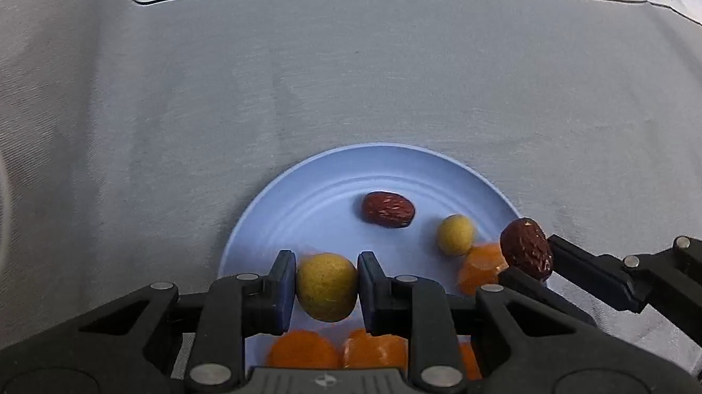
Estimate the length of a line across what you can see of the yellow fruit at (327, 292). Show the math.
Actual span ≈ 2.5 cm
Edges: (327, 252), (327, 322)
Span in the image = 322 - 252 = 70 px
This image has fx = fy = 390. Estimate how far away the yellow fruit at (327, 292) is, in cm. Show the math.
Depth = focal length * actual span / span in the image = 390 * 2.5 / 70 = 13.9 cm
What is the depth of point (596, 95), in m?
0.333
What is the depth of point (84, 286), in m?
0.199
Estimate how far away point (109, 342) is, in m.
0.063
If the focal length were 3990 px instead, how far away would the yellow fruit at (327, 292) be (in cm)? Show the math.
Depth = focal length * actual span / span in the image = 3990 * 2.5 / 70 = 142.5 cm
